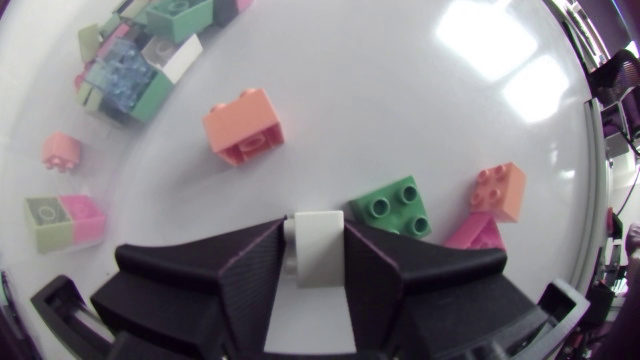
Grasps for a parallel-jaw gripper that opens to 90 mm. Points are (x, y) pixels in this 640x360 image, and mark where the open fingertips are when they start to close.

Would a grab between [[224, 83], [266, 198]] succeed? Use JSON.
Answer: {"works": true}

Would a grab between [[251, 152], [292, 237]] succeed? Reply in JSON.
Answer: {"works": false, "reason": "finger_hits_object"}

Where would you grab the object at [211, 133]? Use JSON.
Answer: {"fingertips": [[233, 98], [266, 171]]}

